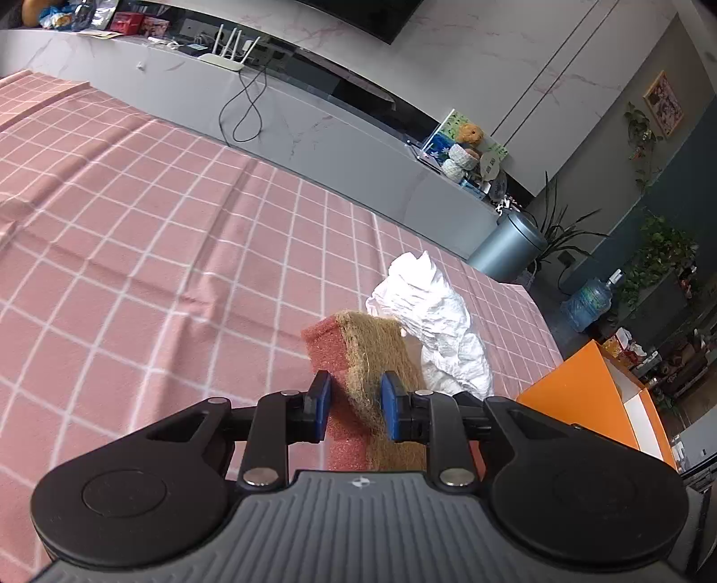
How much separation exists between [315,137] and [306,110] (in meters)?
0.126

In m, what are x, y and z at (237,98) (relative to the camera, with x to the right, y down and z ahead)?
(-0.493, -0.808, 1.099)

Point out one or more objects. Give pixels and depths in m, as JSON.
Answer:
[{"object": "pink checked tablecloth", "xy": [170, 251], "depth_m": 0.231}, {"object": "round grey bin", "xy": [507, 247], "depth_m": 1.438}, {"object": "scrub sponge", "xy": [359, 354], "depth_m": 0.145}]

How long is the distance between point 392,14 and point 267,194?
1.263 meters

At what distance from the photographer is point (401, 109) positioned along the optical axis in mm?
1414

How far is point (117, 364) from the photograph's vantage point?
6.11 inches

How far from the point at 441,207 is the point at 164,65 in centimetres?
141.2

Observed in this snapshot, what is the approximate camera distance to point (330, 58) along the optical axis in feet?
3.997

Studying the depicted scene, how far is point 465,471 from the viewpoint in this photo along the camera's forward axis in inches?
2.46

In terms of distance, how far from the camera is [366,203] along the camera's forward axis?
147.9cm

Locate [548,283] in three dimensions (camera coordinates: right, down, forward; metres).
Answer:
(1.396, -0.128, 2.205)

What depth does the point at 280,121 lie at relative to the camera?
3.907 feet

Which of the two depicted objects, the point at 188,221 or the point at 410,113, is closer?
the point at 188,221

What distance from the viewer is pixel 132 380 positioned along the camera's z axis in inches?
6.13

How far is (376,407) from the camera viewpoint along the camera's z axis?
13.6 cm

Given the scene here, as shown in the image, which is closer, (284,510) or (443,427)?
(284,510)

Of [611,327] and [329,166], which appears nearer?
[329,166]

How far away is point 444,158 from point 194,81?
1.232m
